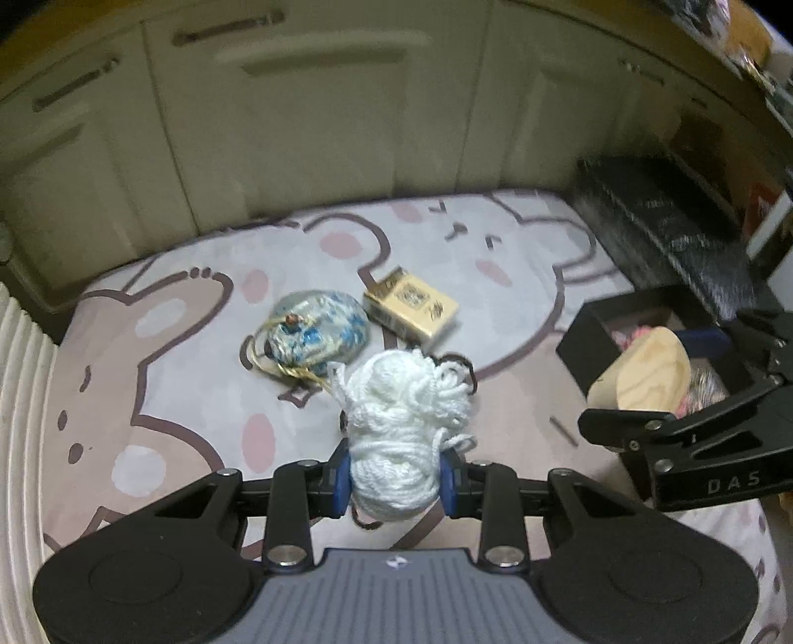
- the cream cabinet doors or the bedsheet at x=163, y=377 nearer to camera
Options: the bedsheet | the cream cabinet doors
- the bedsheet
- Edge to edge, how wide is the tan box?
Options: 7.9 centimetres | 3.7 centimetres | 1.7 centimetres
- 7.9 centimetres
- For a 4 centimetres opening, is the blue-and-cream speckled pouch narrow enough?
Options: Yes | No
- No
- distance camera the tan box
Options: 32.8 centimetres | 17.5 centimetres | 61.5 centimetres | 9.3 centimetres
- 32.8 centimetres
